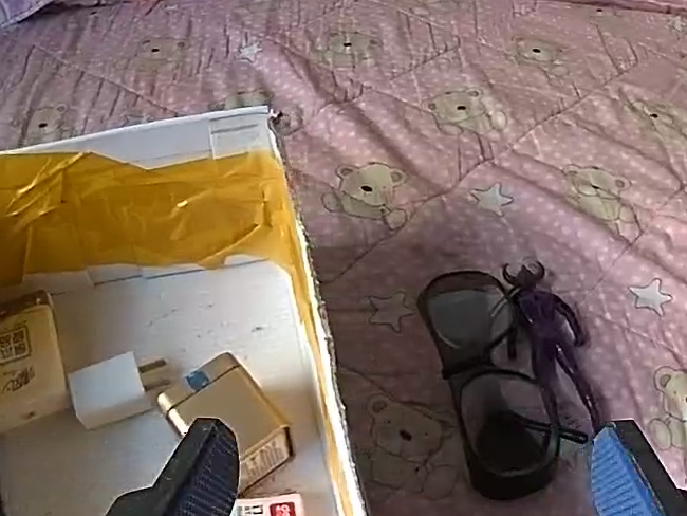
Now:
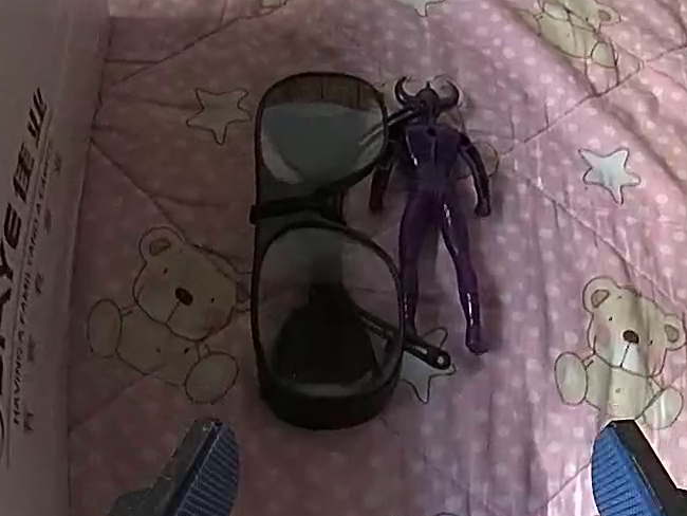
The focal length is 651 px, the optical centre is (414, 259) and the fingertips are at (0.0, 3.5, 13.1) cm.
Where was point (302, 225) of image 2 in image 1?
[481, 374]
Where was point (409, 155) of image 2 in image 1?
[525, 316]
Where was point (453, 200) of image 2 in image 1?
[560, 339]
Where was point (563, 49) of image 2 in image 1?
[600, 217]
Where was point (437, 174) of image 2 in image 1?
[546, 325]
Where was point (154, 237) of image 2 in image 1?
[374, 401]
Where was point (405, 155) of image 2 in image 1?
[522, 317]
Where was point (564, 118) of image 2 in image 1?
[613, 268]
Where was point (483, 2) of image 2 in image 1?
[538, 196]
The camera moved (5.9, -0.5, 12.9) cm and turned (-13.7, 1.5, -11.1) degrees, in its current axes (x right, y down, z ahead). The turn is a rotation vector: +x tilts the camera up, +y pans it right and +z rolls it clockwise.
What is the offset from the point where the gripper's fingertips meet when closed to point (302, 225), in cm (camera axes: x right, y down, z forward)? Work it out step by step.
Same point in image 1: (481, 374)
Lens distortion: small
Without the rotation = (481, 374) rotated by (13.7, -1.5, 11.1) degrees = (455, 227)
Parallax in x = 455 - 302 = 153 px
Pixels from centre = 455 - 414 = 41 px
Depth = (focal length * move right - pixels from centre * move ahead) / parallax = (651 * 5.9 - 41 * 12.9) / 153 = (3840.9 - 528.9) / 153 = 3312 / 153 = 21.6 cm
Right of the camera = (x - centre x) * depth / focal length = (302 - 414) * 21.6 / 651 = -3.7 cm
Down from the camera = (y - centre y) * depth / focal length = (225 - 259) * 21.6 / 651 = -1.1 cm
Offset = (right, down, depth) - fingertips = (-3.7, -1.1, 21.6) - (0.0, 3.5, 13.1) = (-3.7, -4.6, 8.5) cm
Between the fingers? no
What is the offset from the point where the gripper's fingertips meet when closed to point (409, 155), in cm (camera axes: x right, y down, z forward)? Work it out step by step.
Same point in image 1: (525, 316)
Lens distortion: small
Without the rotation = (525, 316) rotated by (13.7, -1.5, 11.1) degrees = (510, 179)
Parallax in x = 510 - 409 = 101 px
Pixels from centre = 510 - 414 = 96 px
Depth = (focal length * move right - pixels from centre * move ahead) / parallax = (651 * 5.9 - 96 * 12.9) / 101 = (3840.9 - 1238.4) / 101 = 2602.5 / 101 = 25.8 cm
Right of the camera = (x - centre x) * depth / focal length = (409 - 414) * 25.8 / 651 = -0.2 cm
Down from the camera = (y - centre y) * depth / focal length = (155 - 259) * 25.8 / 651 = -4.1 cm
Offset = (right, down, depth) - fingertips = (-0.2, -4.1, 25.8) - (0.0, 3.5, 13.1) = (-0.2, -7.6, 12.7) cm
Between the fingers? no
